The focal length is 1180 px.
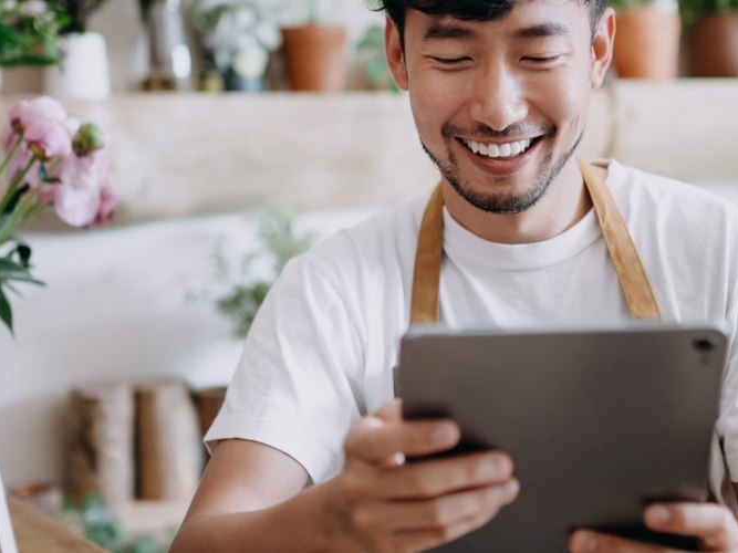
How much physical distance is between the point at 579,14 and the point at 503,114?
0.14 meters

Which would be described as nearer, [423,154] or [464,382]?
[464,382]

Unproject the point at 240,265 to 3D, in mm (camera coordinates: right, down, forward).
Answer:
(-284, -23, 2618)

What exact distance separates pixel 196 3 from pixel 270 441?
1.55 meters

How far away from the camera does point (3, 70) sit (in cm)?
252

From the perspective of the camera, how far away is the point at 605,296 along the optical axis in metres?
1.35

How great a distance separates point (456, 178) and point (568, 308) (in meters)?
0.20

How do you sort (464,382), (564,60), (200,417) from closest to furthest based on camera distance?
(464,382), (564,60), (200,417)

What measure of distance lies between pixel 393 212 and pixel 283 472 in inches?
15.0

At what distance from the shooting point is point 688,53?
3.11 m

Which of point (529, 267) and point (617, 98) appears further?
point (617, 98)

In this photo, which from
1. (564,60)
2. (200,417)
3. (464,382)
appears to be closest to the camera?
(464,382)

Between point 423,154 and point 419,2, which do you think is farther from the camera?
point 423,154

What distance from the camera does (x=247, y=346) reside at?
135 centimetres

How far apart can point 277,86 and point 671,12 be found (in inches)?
37.9

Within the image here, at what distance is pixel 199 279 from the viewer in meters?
2.63

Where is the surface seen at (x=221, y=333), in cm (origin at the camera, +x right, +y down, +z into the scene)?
(-33, 13, 264)

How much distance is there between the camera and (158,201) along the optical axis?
2415 mm

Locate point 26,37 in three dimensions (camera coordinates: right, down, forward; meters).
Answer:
(-0.59, -0.41, 2.05)

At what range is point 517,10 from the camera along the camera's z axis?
4.02ft

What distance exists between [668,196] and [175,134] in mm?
1268

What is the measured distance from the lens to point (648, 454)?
862 mm

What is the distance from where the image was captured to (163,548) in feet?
7.50
